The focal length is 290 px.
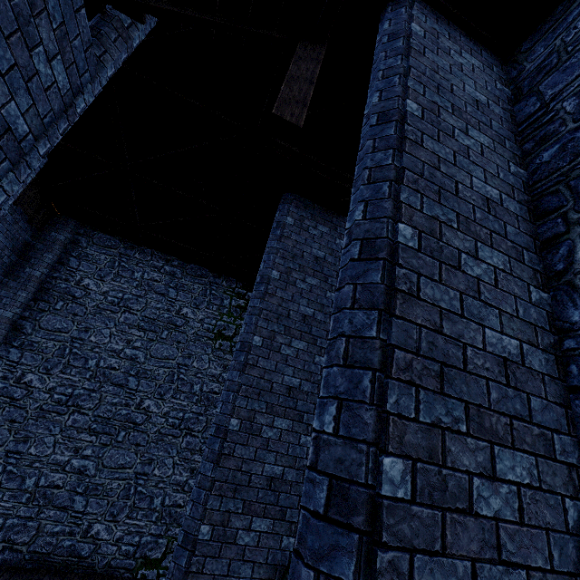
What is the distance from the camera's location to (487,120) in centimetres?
321

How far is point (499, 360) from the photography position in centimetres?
199

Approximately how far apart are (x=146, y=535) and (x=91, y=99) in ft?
36.6

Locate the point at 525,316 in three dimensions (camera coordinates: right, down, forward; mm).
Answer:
(1829, 208, 2256)

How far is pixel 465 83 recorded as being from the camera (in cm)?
334

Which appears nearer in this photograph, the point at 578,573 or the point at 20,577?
the point at 578,573

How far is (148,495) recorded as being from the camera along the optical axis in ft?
29.7

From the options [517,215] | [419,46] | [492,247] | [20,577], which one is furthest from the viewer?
[20,577]

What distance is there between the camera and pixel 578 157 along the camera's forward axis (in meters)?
2.67

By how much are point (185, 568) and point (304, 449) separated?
2.34 meters

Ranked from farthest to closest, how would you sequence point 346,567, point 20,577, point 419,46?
point 20,577
point 419,46
point 346,567

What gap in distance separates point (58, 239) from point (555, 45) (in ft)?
43.6

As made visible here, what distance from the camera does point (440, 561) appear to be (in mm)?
1375

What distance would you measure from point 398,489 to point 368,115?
3.12m

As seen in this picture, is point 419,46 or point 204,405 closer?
point 419,46

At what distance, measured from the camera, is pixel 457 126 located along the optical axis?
2914mm

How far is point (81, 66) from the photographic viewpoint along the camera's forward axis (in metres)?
3.24

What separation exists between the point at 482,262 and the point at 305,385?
164 inches

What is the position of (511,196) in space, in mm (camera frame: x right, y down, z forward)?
(2164, -916, 2832)

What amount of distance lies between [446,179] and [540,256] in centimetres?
114

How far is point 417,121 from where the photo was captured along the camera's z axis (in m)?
2.66

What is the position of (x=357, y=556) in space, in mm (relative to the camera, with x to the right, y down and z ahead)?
(300, 1186, 1289)
